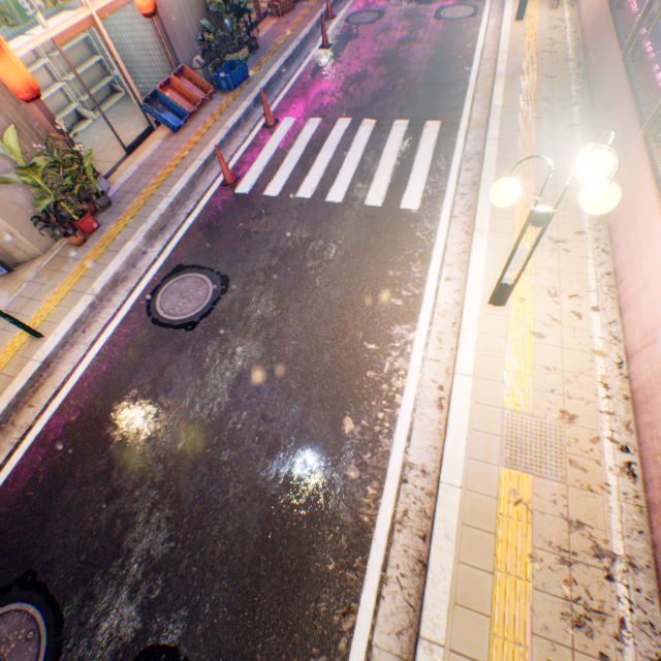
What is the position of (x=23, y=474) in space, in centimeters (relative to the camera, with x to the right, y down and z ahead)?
(-428, 201, 461)

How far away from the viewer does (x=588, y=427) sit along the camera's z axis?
12.6ft

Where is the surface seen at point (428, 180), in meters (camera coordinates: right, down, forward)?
(2.02, -3.11, 6.83)

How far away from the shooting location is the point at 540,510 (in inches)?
137

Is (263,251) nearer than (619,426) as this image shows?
No

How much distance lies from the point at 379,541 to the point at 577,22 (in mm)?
13761

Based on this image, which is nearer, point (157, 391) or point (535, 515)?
point (535, 515)

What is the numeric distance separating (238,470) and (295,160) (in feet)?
22.4

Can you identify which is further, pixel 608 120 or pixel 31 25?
pixel 31 25

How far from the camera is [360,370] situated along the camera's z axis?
479 centimetres

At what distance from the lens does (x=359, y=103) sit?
8.84 m

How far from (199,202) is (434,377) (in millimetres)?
6282

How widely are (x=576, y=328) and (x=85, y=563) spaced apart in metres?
6.88

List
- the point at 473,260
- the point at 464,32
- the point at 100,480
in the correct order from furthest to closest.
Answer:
the point at 464,32
the point at 473,260
the point at 100,480

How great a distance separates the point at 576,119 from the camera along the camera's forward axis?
693cm

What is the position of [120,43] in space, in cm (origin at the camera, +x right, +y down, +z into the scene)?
(-595, -812, 936)

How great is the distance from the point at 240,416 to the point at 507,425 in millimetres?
3462

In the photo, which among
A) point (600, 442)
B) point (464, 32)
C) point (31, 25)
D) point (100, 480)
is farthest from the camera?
point (464, 32)

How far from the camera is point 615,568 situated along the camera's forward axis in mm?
3156

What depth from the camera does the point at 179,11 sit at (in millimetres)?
8969

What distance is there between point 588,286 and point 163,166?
29.7ft

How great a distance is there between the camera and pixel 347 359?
4.91m

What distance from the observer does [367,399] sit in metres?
4.55
